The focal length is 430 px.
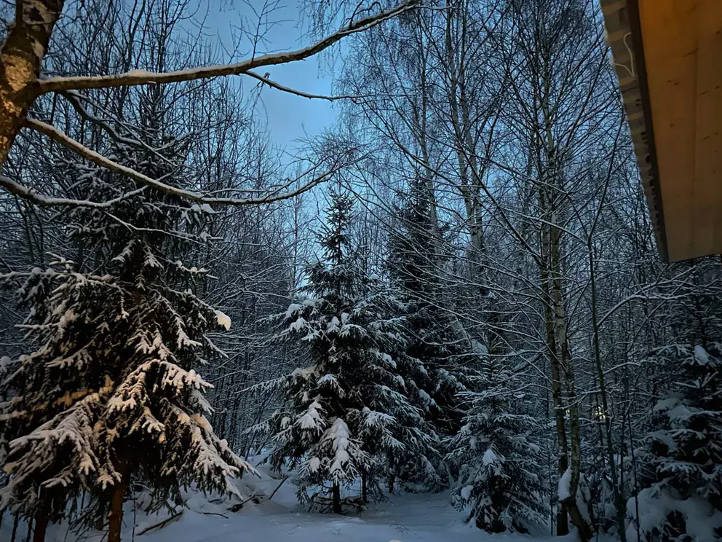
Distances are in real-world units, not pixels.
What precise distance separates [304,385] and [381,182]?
4.44 meters

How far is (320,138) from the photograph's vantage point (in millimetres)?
7130

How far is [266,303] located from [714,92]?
1305cm

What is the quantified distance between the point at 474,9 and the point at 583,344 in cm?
671

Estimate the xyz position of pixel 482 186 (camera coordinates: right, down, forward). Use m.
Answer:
(1.40, -0.98, 4.93)

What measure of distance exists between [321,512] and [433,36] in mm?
9082

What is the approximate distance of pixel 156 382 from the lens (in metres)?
4.67

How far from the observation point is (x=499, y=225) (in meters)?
6.26

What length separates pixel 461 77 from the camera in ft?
22.7

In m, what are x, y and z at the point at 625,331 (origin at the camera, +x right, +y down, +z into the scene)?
(4.03, 0.91, 6.53)

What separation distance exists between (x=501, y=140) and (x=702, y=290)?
358 cm

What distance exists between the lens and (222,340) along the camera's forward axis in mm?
10683

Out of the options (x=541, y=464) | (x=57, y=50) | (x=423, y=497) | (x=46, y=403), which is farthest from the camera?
(x=423, y=497)

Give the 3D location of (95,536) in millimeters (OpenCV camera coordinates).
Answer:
(-3700, 3698, 5907)

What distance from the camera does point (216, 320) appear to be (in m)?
5.27

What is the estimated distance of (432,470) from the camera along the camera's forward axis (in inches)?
401

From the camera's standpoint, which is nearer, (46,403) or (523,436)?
(46,403)

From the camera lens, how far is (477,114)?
648cm

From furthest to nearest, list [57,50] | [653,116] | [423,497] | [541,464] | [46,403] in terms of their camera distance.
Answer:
[423,497] → [541,464] → [57,50] → [46,403] → [653,116]

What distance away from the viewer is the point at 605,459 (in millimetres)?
7526

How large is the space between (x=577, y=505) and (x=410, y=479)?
556 centimetres

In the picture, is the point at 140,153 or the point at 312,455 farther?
the point at 312,455
